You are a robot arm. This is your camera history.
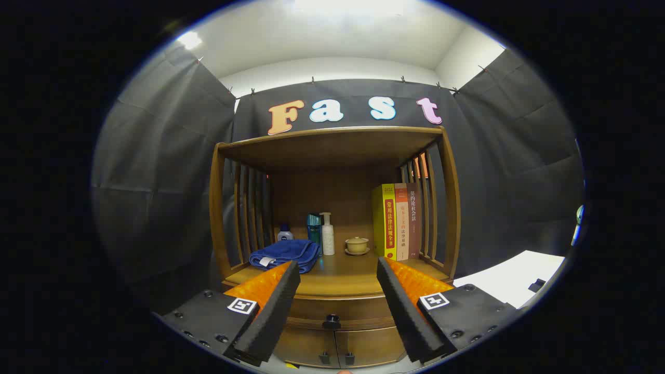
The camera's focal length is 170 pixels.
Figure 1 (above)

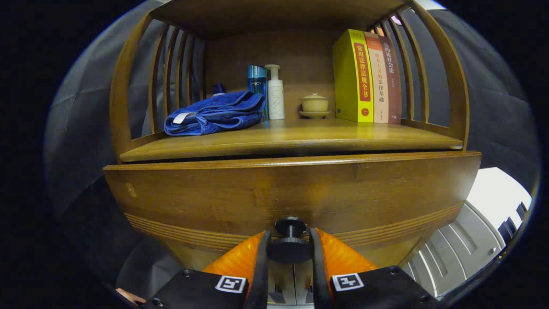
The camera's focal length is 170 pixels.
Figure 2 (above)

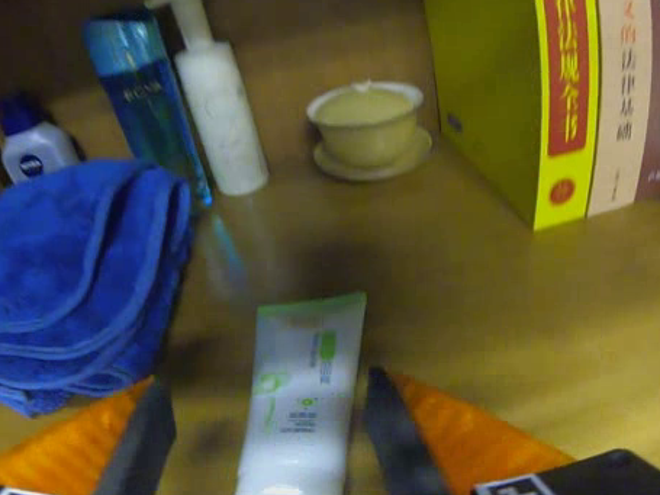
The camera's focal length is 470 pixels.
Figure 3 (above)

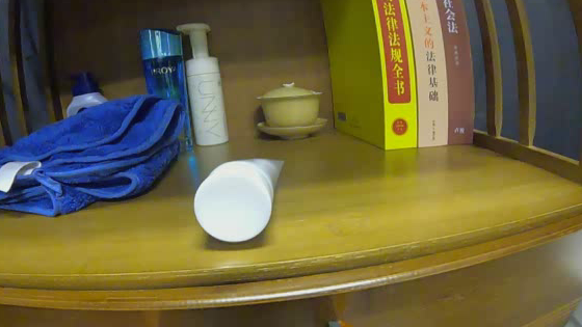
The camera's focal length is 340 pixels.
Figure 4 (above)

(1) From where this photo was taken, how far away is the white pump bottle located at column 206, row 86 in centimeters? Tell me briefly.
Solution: The camera is 43.2cm from the white pump bottle located at column 206, row 86.
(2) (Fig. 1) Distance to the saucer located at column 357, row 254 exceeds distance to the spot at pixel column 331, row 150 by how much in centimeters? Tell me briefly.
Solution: My estimate is 9.9cm.
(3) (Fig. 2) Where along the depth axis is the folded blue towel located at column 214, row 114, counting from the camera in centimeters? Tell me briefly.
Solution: It's roughly 26.8cm from the lens.
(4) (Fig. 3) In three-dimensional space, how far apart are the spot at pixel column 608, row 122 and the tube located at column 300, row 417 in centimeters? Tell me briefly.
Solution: They're about 24.4cm apart.
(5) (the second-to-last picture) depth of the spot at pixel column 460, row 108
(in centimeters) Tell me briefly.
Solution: Around 35.0cm.
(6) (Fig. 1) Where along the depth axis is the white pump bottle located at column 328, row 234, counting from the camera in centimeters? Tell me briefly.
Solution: Around 63.9cm.
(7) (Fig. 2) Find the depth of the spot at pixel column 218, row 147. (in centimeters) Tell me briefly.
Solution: About 18.6cm from the camera.
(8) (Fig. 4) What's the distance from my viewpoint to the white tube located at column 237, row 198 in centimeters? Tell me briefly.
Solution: Approximately 16.5cm.
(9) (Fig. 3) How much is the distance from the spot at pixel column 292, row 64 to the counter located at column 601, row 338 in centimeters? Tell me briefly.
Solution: It comes to 32.1cm.
